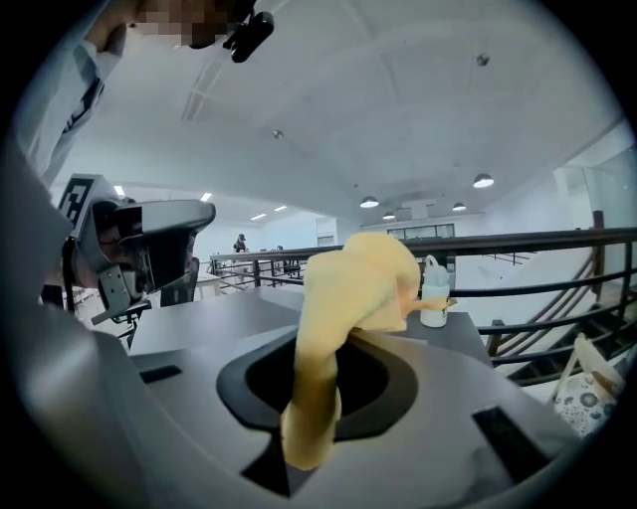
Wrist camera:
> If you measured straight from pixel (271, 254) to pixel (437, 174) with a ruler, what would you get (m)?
Around 5.81 metres, point to point.
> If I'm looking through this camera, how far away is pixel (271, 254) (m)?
That's 1.16 metres.
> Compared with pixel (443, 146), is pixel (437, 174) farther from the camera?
yes
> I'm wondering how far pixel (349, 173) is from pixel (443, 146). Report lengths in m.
Roughly 2.84 metres in a straight line.
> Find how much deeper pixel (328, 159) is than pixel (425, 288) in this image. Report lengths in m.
About 3.43 metres.
